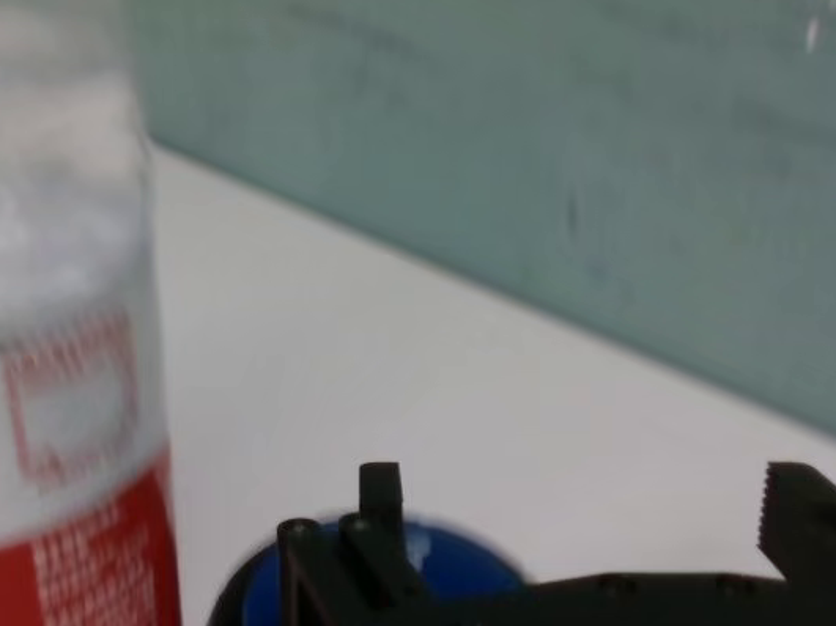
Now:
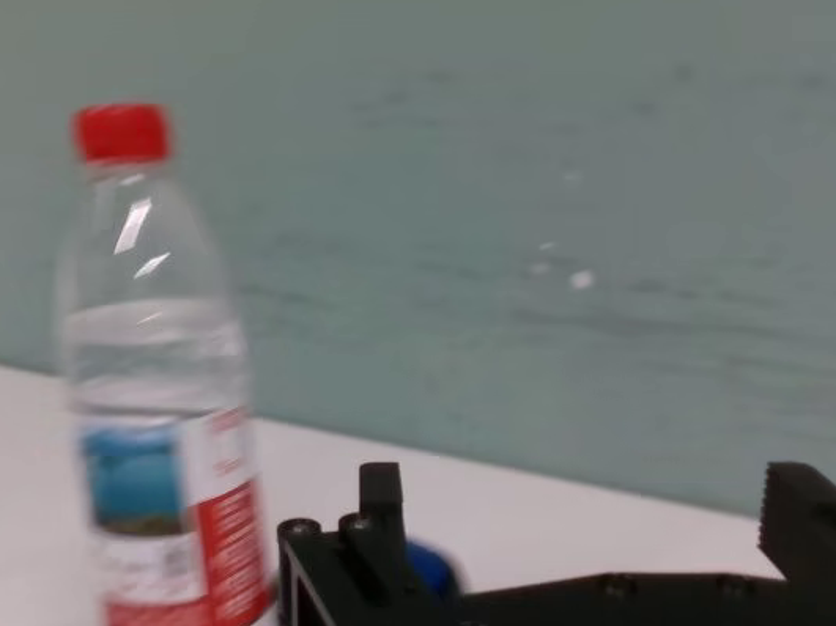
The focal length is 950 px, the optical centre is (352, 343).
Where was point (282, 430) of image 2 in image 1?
[347, 246]
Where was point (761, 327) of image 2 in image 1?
out of view
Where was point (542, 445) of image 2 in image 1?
[738, 343]
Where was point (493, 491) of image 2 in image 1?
[646, 406]
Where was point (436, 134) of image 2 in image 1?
out of view
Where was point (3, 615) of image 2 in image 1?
out of view
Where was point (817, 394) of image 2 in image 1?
out of view
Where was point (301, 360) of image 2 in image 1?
[385, 149]
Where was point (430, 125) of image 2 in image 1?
out of view
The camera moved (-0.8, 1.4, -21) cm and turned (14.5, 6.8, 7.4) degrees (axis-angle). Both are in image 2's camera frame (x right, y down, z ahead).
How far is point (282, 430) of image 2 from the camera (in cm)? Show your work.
In image 1: (347, 246)
Lens distortion: small
Without the rotation = (347, 246) rotated by (-14.5, -6.8, -7.4) degrees = (236, 497)
Shift in y = 497 − 430 = 67 px
Pixels from centre = 497 − 343 = 154 px
Depth = (focal length × move down − pixels from centre × move ahead) / shift = (950 × 1.4 − 154 × (-21)) / 67 = (1330 − (-3234)) / 67 = 4564 / 67 = 68.1 cm
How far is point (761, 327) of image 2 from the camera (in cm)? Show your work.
In image 1: out of view, so can't triangulate
Estimated depth ≈ 48.4 cm
